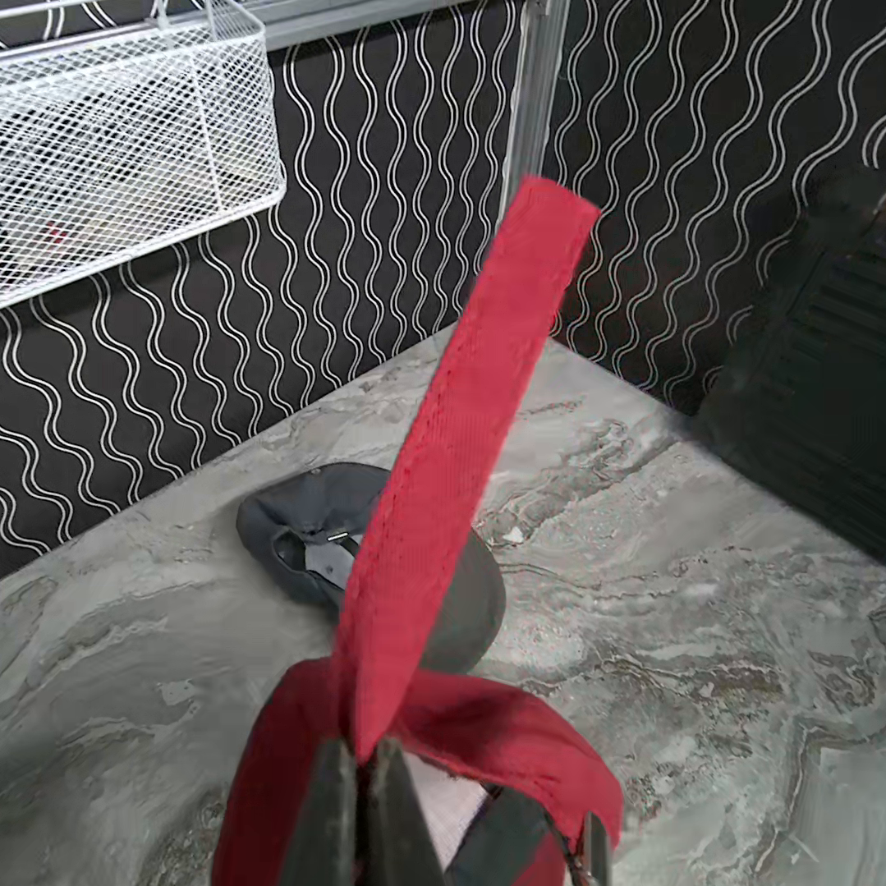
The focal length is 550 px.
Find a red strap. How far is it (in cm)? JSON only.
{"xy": [418, 526], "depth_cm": 9.5}
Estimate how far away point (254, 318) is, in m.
0.629
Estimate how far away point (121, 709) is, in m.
0.479
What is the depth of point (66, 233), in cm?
34.6
